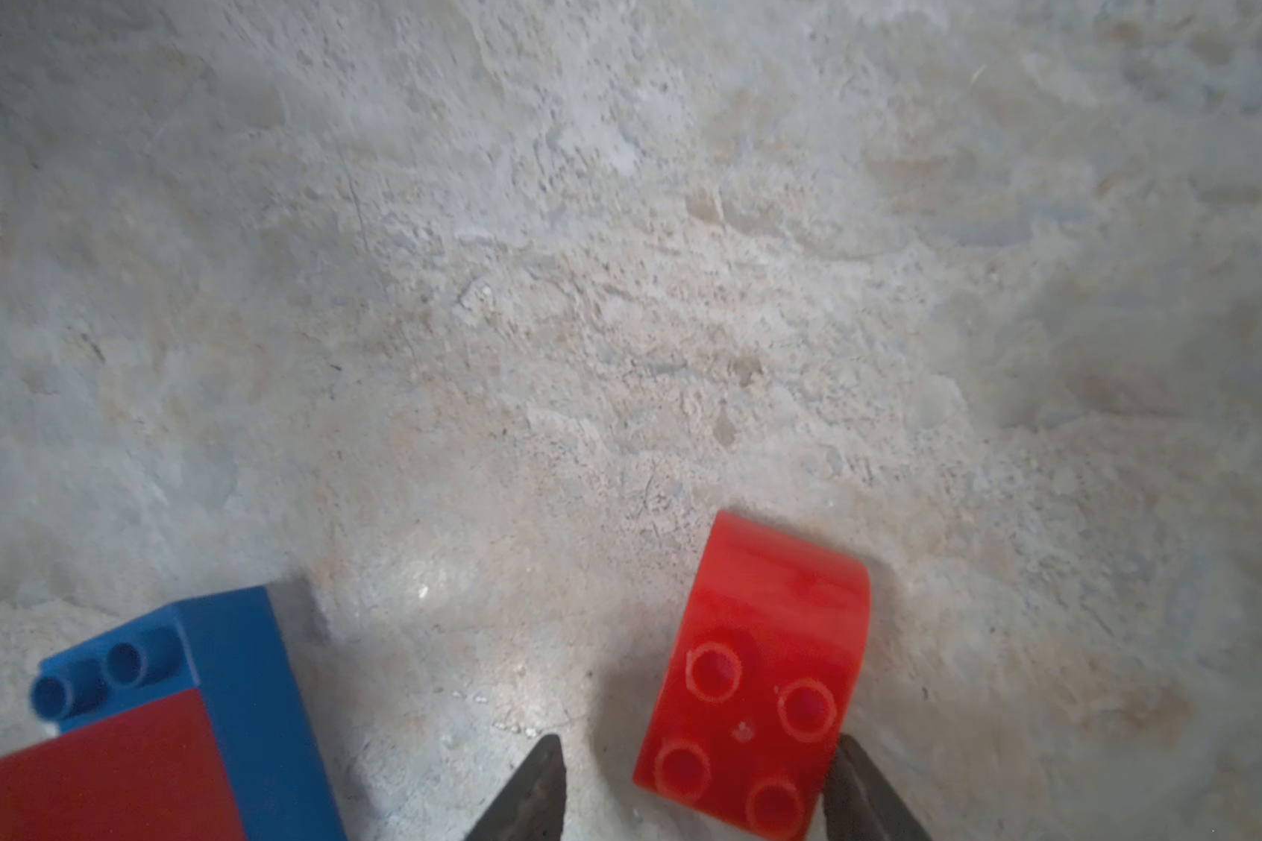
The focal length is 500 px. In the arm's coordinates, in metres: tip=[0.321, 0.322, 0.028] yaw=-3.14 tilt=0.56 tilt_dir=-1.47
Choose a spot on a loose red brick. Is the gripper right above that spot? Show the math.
Loose red brick: at (756, 680)
Going straight down, the gripper lands at: (698, 757)
Offset right in the picture ≈ 0.011 m
Offset up in the picture ≈ 0.016 m
Picture right, in the arm's axes = (cos(yaw), sin(yaw)) = (cos(-3.14), sin(-3.14)) = (-1.000, -0.002)
Picture up, in the arm's axes = (-sin(yaw), cos(yaw)) = (0.002, -1.000)
Move = offset right × picture right + offset up × picture up = 0.011 × (-1.000, -0.002) + 0.016 × (0.002, -1.000) = (-0.011, -0.016) m
Goal = tip + move = (0.321, 0.322) + (-0.011, -0.016) = (0.310, 0.306) m
Distance to move = √((-0.011)² + (-0.016)²) = 0.019 m
Lined up (within 0.02 m)? 0.019 < 0.02, so yes
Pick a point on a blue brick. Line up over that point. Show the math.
Blue brick: at (233, 680)
Going straight down, the gripper lands at: (698, 757)
Offset right in the picture ≈ -0.094 m
Offset up in the picture ≈ 0.010 m
Picture right, in the arm's axes = (cos(yaw), sin(yaw)) = (cos(-3.14), sin(-3.14)) = (-1.000, -0.002)
Picture up, in the arm's axes = (-sin(yaw), cos(yaw)) = (0.002, -1.000)
Move = offset right × picture right + offset up × picture up = -0.094 × (-1.000, -0.002) + 0.010 × (0.002, -1.000) = (0.094, -0.010) m
Goal = tip + move = (0.321, 0.322) + (0.094, -0.010) = (0.415, 0.312) m
Distance to move = √(0.094² + (-0.010)²) = 0.095 m
Lined up before moving (within 0.02 m)? 0.095 ≥ 0.02, so no
